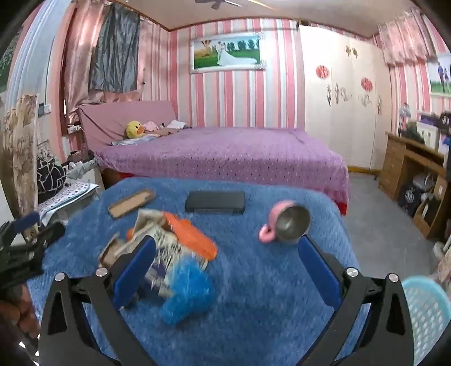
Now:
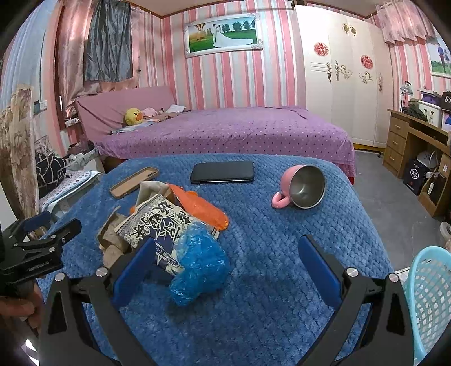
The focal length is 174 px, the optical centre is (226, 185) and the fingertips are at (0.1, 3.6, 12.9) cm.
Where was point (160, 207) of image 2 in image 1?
[155, 236]
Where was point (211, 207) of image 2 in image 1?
[203, 236]
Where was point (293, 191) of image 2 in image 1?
[279, 226]
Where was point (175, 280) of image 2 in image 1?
[166, 302]
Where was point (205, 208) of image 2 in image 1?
[197, 237]
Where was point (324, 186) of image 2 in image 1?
[309, 223]
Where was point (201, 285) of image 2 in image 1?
[189, 307]
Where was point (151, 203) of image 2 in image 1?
[148, 232]
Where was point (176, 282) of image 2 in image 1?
[168, 303]
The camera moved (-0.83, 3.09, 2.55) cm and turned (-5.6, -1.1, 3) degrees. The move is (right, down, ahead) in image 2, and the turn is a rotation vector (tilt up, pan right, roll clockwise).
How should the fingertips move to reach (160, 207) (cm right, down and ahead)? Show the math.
Same point in image 1: (155, 236)
Lens distortion: too large to triangulate
Estimated depth ≈ 24.2 cm
Right of the camera ≈ -9.7 cm
Down from the camera ≈ 3.2 cm
Offset = (right, down, depth) − fingertips = (-9.7, 3.2, 24.2) − (0.1, 3.6, 12.9) = (-9.8, -0.4, 11.3) cm
Would closing now pinch that exact spot? no
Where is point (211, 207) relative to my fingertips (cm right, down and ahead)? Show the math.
Same point in image 1: (203, 236)
Lens distortion: too large to triangulate
Estimated depth ≈ 30.8 cm
Right of the camera = (x − centre x) × depth ÷ focal length = (211 − 226) × 30.8 ÷ 174 = -2.7 cm
Down from the camera = (y − centre y) × depth ÷ focal length = (207 − 185) × 30.8 ÷ 174 = 3.9 cm
Offset = (right, down, depth) − fingertips = (-2.7, 3.9, 30.8) − (0.1, 3.6, 12.9) = (-2.8, 0.3, 17.9) cm
Would closing now pinch that exact spot? no
